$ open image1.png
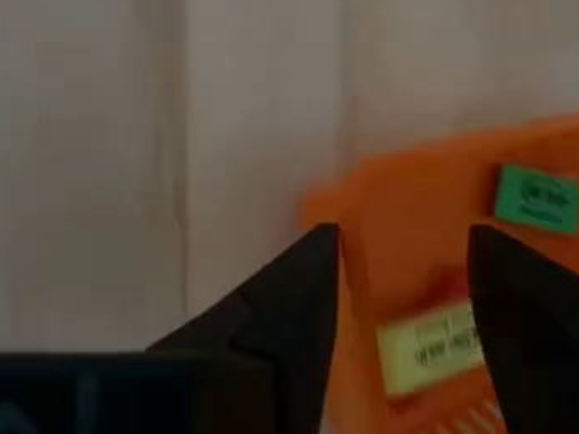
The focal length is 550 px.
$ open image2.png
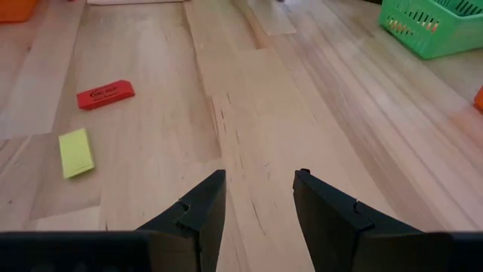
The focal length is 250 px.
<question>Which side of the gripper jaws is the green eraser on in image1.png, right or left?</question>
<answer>right</answer>
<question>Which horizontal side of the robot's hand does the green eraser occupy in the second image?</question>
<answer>left</answer>
